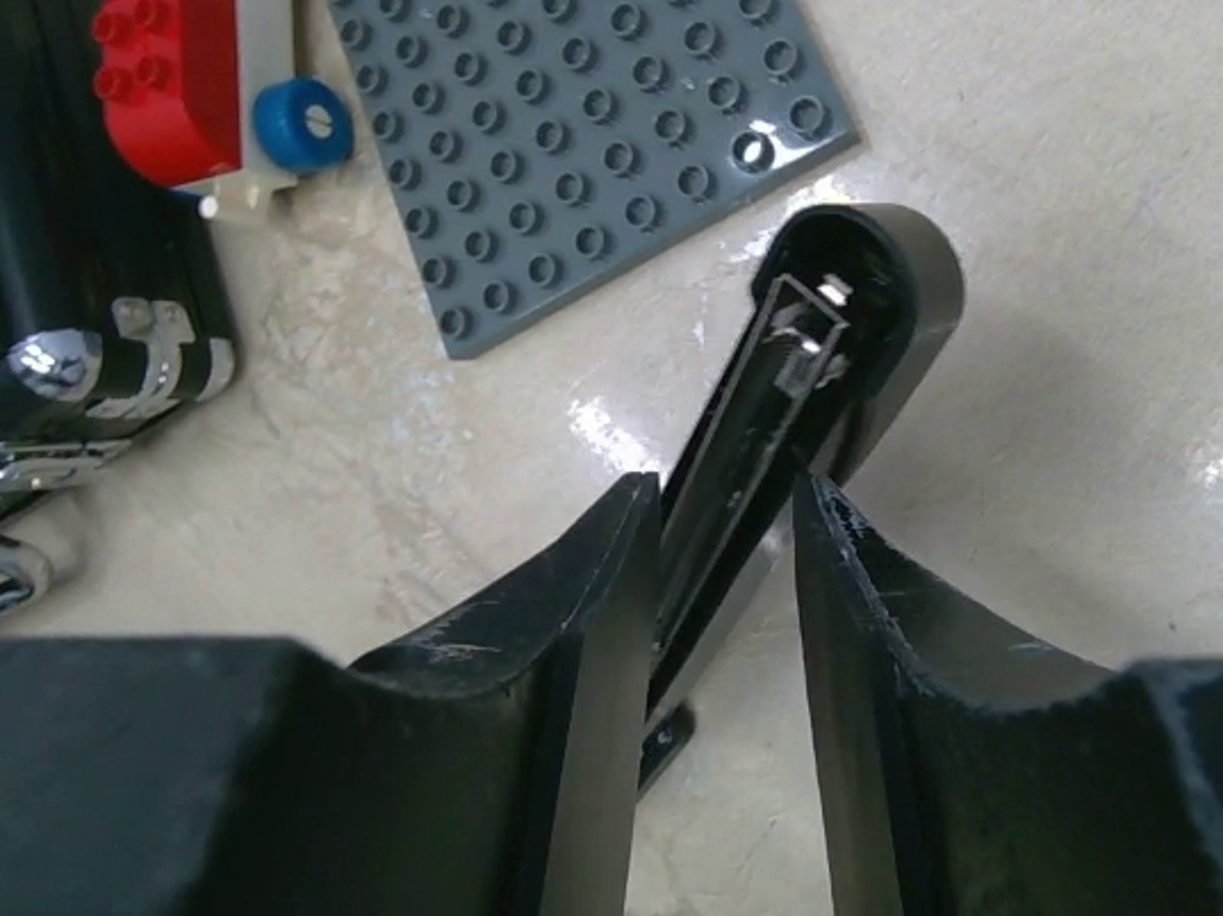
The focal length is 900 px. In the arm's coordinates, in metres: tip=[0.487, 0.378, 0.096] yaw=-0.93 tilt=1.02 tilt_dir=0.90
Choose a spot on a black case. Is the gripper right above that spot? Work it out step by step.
Black case: pixel (108, 317)
Spot straight below the gripper: (722, 491)
Error right in the picture ~ -0.203 m
Error up in the picture ~ 0.046 m
Picture right, in the arm's axes = (cos(yaw), sin(yaw)) = (cos(-0.93), sin(-0.93)) = (0.598, -0.802)
Picture up, in the arm's axes = (-sin(yaw), cos(yaw)) = (0.802, 0.598)
Move = error right * picture right + error up * picture up = -0.203 * (0.598, -0.802) + 0.046 * (0.802, 0.598) = (-0.085, 0.190) m
Goal = tip + move = (0.487, 0.378) + (-0.085, 0.190) = (0.402, 0.568) m
Length of the move = sqrt((-0.085)**2 + 0.190**2) = 0.208 m
Lined up (within 0.02 m)? 0.208 >= 0.02, so no
